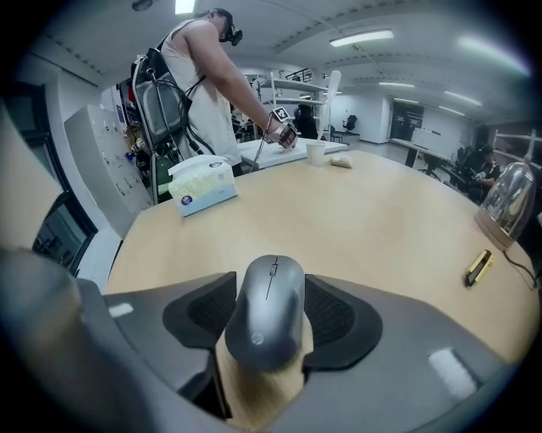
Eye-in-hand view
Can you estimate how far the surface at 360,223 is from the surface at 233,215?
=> That's roughly 223 mm.
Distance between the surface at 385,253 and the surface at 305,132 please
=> My estimate is 1603 mm.
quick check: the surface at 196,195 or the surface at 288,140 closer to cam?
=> The surface at 196,195 sits closer.
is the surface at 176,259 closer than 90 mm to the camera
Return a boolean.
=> False
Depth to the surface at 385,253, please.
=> That's 131 mm.
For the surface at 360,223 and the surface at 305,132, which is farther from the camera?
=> The surface at 305,132, by depth.
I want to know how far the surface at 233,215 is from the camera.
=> 238 mm or so.
